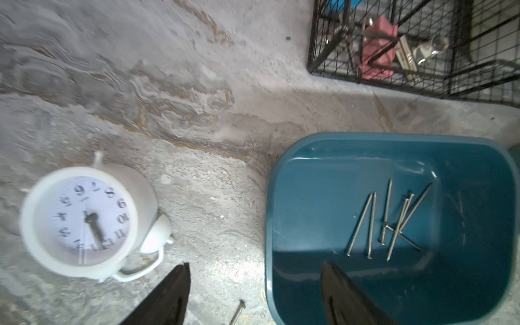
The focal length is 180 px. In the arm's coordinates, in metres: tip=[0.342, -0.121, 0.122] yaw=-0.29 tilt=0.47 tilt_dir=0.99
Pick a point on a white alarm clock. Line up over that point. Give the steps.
White alarm clock: pixel (81, 222)
Where the gripper would land: (242, 211)
Gap right in the picture: about -0.141 m
Gap up in the picture: about 0.004 m
Picture right, in the arm's axes = (cos(yaw), sin(yaw)) = (cos(-0.29), sin(-0.29)) = (0.958, -0.286)
Picture up, in the arm's axes = (-sin(yaw), cos(yaw)) = (0.286, 0.958)
Move = gap right * picture right + gap up * picture up = -0.141 * (0.958, -0.286) + 0.004 * (0.286, 0.958) = (-0.134, 0.044) m
New position = tip + move = (0.342, -0.121) + (-0.134, 0.044) = (0.208, -0.077) m
Length of the move = sqrt((-0.134)^2 + 0.044^2) = 0.141 m
Lined up already (within 0.02 m)? 0.141 >= 0.02, so no
